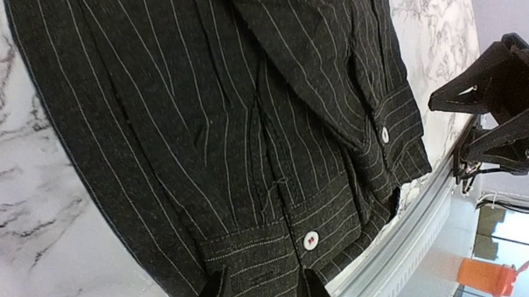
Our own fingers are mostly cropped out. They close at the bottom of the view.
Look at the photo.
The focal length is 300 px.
From the end effector fingertips to the white button at (311, 238) it is 79 mm.
Before approaching the pinstriped cloth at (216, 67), the arm must first move 21 mm left and 59 mm up.
The along-axis distance from the fingertips to the pinstriped cloth works out to 66 mm.
